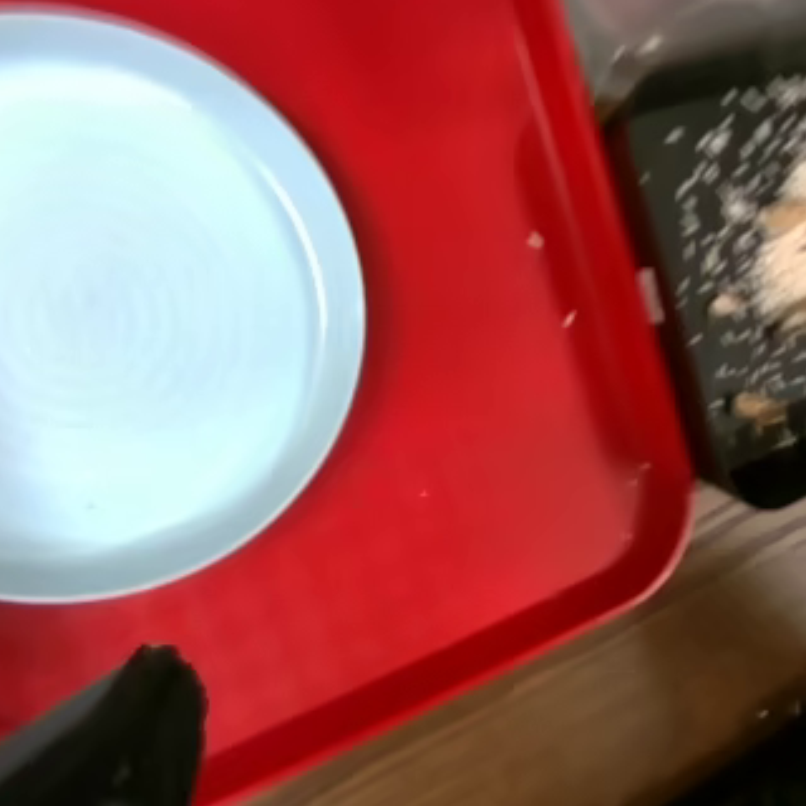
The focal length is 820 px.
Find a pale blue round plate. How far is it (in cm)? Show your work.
Location: (39, 298)
Edge pixels: (36, 11), (36, 603)
Size in the image = 603 − 11 = 592 px
True size ≈ 18.7 cm
Depth = focal length × true size / size in the image = 820 × 18.7 / 592 = 25.9 cm
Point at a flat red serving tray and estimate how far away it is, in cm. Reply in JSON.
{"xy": [462, 489], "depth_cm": 32.2}
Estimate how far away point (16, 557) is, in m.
0.264
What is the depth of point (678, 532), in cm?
34.6
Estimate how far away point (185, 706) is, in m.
0.092
